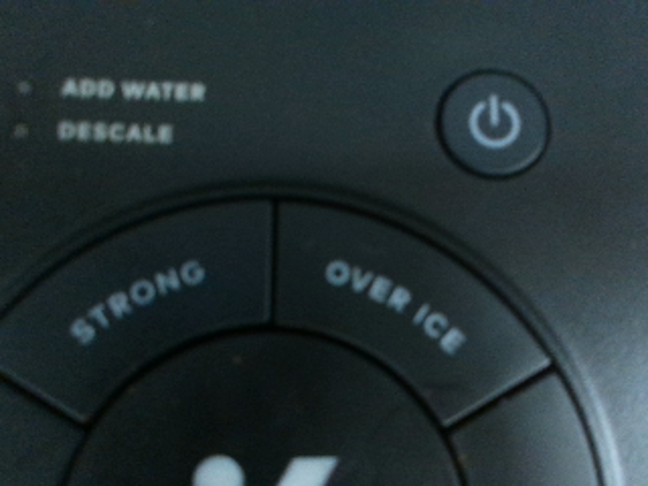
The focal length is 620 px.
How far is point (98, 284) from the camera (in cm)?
6.1
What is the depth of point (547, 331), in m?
0.064
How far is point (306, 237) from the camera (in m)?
0.063
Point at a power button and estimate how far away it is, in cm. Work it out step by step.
Position in the image: (493, 126)
Edge pixels: (440, 124), (547, 124)
Size in pixels = 547 - 440 = 107 px
True size: about 1.2 cm
Depth = focal length * true size / size in pixels = 620 * 1.2 / 107 = 7.0 cm
